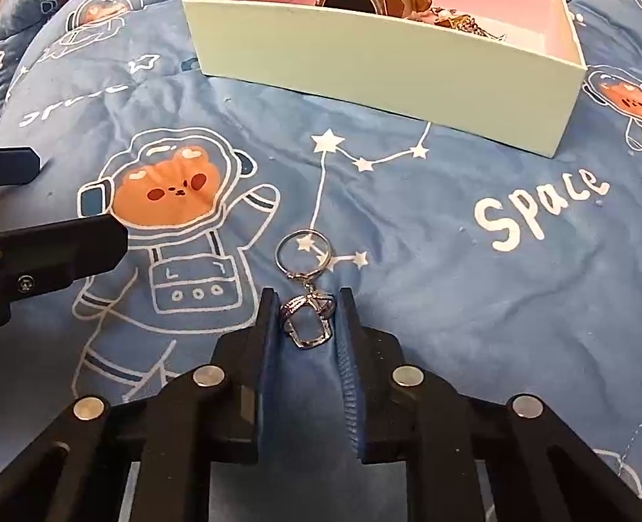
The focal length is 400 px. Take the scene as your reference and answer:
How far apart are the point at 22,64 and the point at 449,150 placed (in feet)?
1.25

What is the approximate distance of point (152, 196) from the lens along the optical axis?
151mm

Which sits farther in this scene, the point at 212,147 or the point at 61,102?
the point at 61,102

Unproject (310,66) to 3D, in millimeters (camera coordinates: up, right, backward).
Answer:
(93, -4, -173)

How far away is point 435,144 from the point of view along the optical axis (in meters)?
0.16

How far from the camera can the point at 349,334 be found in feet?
0.34

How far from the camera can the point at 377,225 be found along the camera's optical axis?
142mm

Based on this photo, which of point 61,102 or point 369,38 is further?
point 61,102

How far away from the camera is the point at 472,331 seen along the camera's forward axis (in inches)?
4.66

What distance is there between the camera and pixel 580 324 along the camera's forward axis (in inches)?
4.54

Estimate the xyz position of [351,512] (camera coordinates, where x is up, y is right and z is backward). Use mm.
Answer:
(-70, 9, -93)

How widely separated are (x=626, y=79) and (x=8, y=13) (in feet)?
1.84

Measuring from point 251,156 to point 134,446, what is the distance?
126 mm

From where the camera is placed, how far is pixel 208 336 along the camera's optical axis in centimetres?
12.1

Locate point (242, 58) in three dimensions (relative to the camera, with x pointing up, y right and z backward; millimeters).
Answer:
(105, -41, -185)

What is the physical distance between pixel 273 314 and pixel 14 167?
15.3 cm

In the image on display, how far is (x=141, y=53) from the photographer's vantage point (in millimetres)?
222

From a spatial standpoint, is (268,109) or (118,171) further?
(268,109)

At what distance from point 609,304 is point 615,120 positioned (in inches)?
4.66

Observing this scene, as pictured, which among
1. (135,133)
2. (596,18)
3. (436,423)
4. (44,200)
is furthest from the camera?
(596,18)

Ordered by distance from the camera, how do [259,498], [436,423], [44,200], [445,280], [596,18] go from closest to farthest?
[436,423], [259,498], [445,280], [44,200], [596,18]

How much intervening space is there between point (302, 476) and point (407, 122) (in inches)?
5.89

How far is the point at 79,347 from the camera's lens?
11.5 cm
